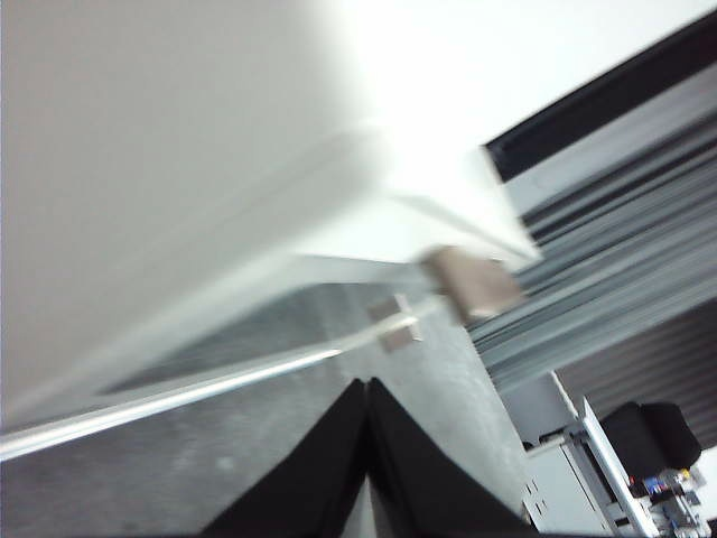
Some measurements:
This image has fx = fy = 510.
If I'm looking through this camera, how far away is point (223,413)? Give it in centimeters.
Point (223,413) sits about 32.4 centimeters away.
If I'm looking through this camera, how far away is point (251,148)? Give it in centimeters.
Point (251,148) sits about 9.5 centimeters away.
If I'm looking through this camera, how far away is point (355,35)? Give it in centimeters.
Point (355,35) sits about 10.1 centimeters away.
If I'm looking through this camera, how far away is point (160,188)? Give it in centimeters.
Point (160,188) sits about 10.3 centimeters away.
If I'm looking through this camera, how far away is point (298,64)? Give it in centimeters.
Point (298,64) sits about 9.4 centimeters away.
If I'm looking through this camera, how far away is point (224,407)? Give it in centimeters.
Point (224,407) sits about 32.7 centimeters away.
